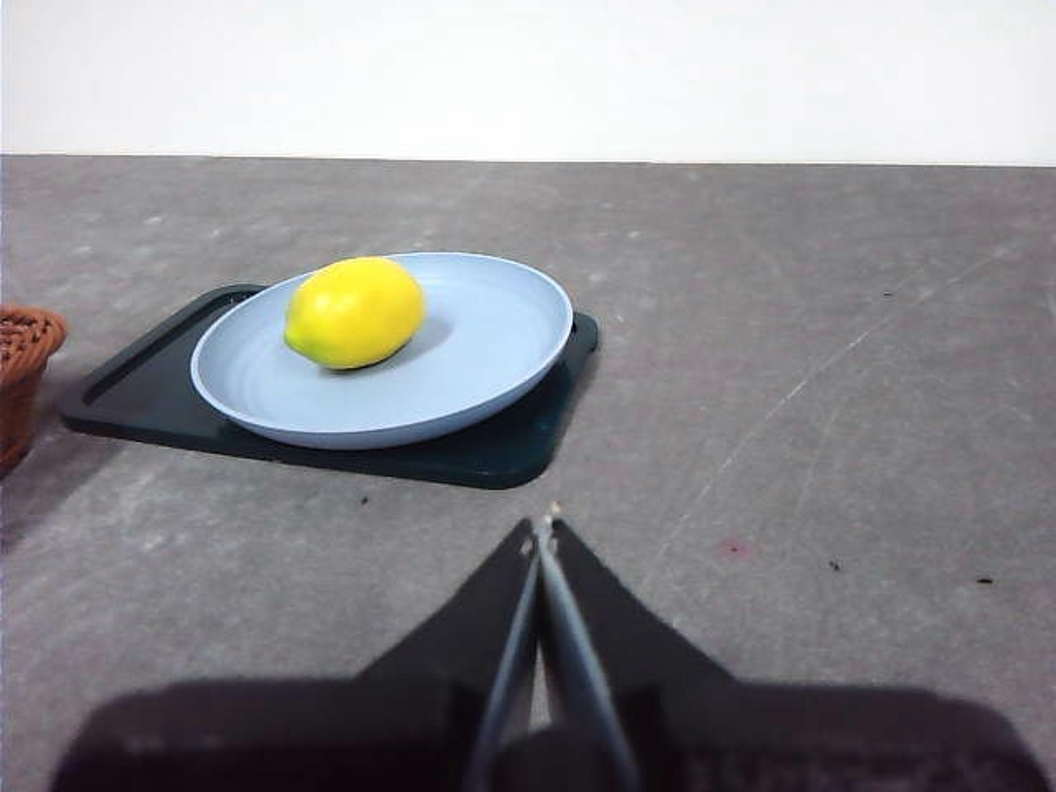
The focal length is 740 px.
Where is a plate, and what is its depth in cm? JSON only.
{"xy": [492, 334], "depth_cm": 42.8}
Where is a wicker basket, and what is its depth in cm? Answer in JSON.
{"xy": [30, 330], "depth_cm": 35.3}
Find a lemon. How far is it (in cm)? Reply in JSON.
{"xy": [357, 309], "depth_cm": 37.8}
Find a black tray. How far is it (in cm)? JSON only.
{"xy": [141, 396], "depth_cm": 40.3}
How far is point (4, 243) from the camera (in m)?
0.631
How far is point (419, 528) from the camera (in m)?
0.315
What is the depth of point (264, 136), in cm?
80.9
